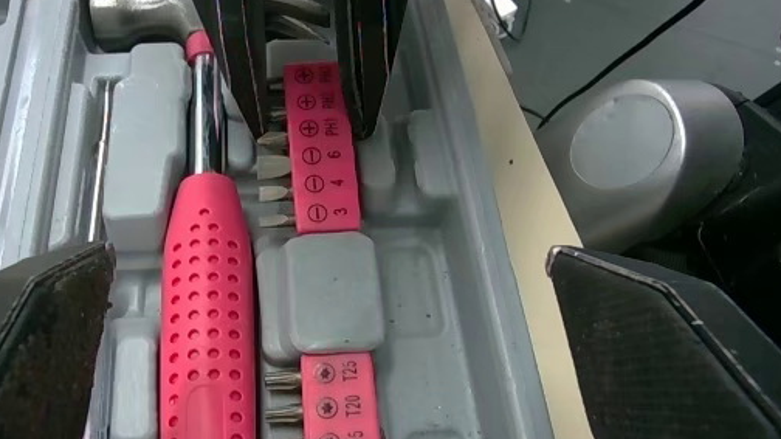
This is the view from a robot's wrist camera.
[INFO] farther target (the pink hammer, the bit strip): The bit strip
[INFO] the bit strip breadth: 1.7 cm
